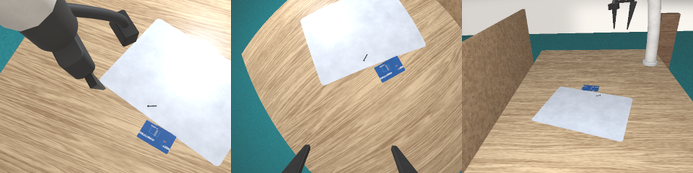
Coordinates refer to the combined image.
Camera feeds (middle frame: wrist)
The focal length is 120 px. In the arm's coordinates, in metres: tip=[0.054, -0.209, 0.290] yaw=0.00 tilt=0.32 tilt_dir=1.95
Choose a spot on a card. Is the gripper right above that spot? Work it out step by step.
Card: at (389, 69)
Spot straight below the gripper: (362, 105)
Gap right in the picture ≈ 0.082 m
Gap up in the picture ≈ 0.113 m
Picture right, in the arm's axes = (cos(yaw), sin(yaw)) = (cos(0.00), sin(0.00)) = (1.000, 0.000)
Picture up, in the arm's axes = (-sin(yaw), cos(yaw)) = (0.000, 1.000)
Move = gap right × picture right + gap up × picture up = 0.082 × (1.000, 0.000) + 0.113 × (0.000, 1.000) = (0.082, 0.113) m
Target = tip + move = (0.054, -0.209) + (0.082, 0.113) = (0.136, -0.096) m
Distance to move = √(0.082² + 0.113²) = 0.140 m
Lined up (within 0.02 m)? 0.140 ≥ 0.02, so no
